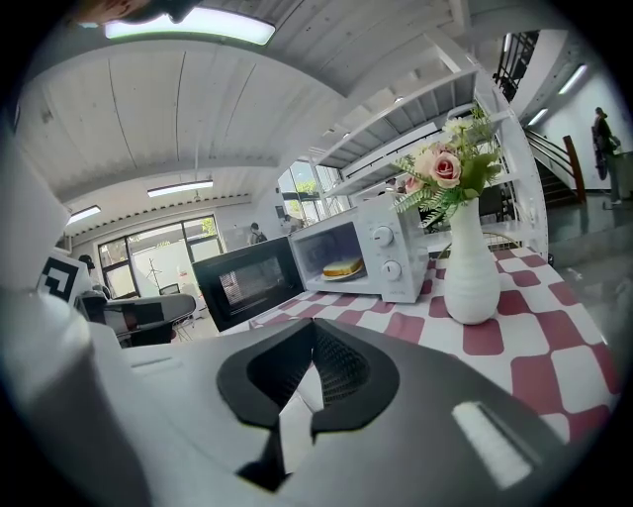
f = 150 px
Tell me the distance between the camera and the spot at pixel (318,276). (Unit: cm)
The camera sees the spot at pixel (318,276) at a depth of 61.3 cm.
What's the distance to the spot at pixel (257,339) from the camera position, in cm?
The range from the camera to the spot at pixel (257,339) is 7.2 cm.
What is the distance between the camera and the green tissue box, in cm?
The camera can't see the green tissue box from here.
